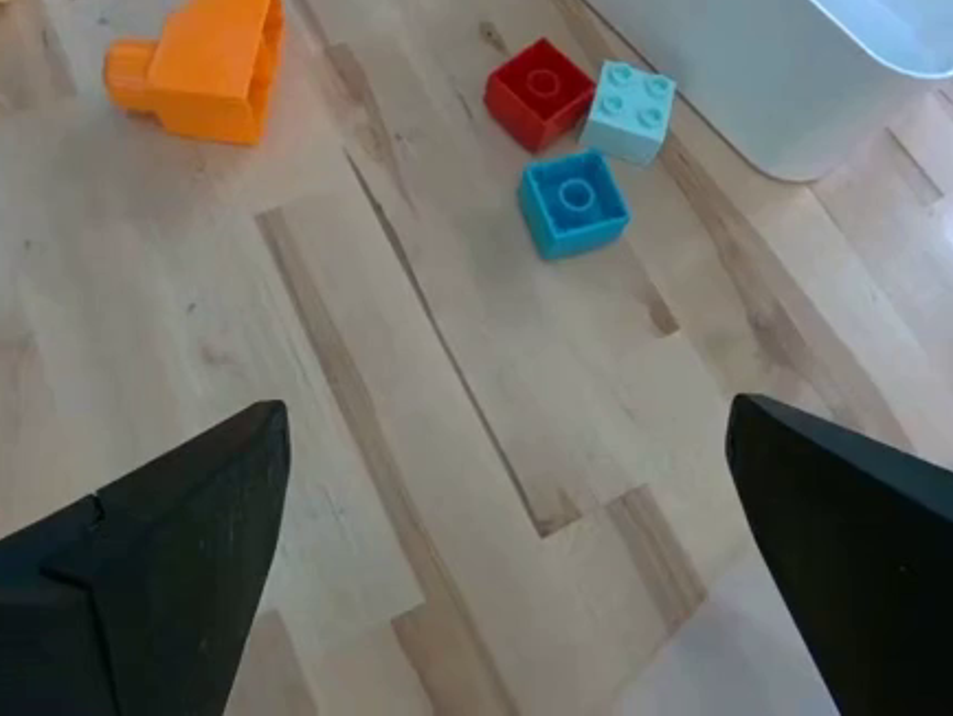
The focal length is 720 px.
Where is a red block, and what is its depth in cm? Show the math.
Position in the image: (541, 88)
Endpoints: (506, 125), (570, 62)
Size in the image = √((570 - 506)² + (125 - 62)²) = 90 px
Actual size ≈ 3.7 cm
Distance from the camera = focal length × actual size / size in the image = 720 × 3.7 / 90 = 29.6 cm
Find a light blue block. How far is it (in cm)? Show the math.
Position in the image: (629, 115)
Endpoints: (616, 157), (643, 73)
Size in the image = √((643 - 616)² + (157 - 73)²) = 88 px
Actual size ≈ 3.6 cm
Distance from the camera = focal length × actual size / size in the image = 720 × 3.6 / 88 = 29.5 cm
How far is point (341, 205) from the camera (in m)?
0.28
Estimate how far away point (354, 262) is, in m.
0.27
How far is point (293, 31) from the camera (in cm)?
31.0
